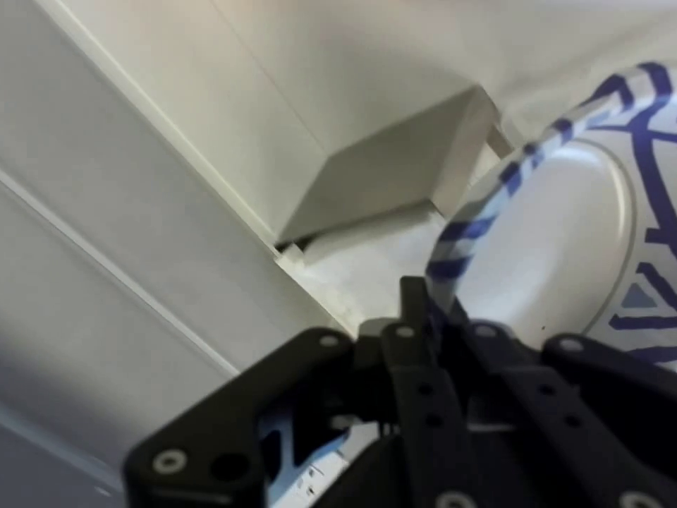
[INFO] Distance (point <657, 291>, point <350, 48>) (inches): 10.6
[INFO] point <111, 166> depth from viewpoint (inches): 17.4
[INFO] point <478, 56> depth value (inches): 13.6
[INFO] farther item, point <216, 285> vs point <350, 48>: point <216, 285>
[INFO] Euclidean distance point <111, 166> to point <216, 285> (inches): 5.6
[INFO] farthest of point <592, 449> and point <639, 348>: point <639, 348>
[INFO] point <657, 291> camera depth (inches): 8.1
